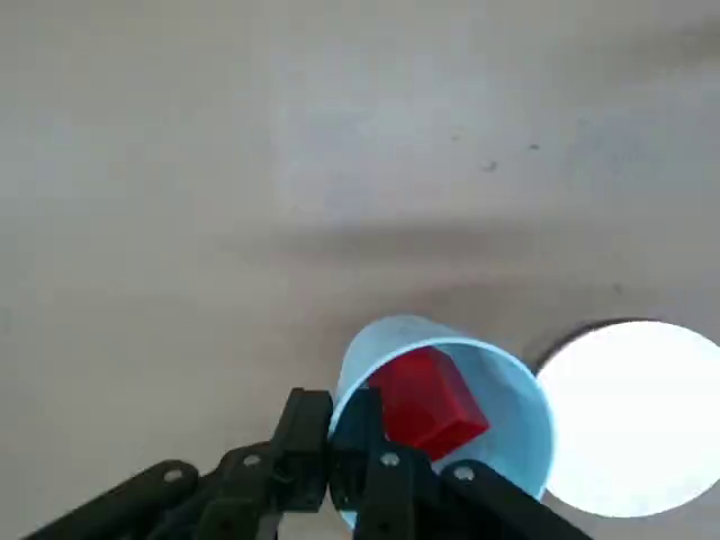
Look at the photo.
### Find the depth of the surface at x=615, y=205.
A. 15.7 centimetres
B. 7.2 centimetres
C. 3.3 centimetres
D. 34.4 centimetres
D.

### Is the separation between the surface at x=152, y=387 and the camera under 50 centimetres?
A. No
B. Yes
B.

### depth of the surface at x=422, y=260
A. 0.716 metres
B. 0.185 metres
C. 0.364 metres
C.

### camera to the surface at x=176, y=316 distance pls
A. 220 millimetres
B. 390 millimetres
B.

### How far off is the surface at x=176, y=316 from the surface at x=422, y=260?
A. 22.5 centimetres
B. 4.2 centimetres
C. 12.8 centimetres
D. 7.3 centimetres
A.

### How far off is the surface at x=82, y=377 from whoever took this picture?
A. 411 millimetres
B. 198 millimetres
A.

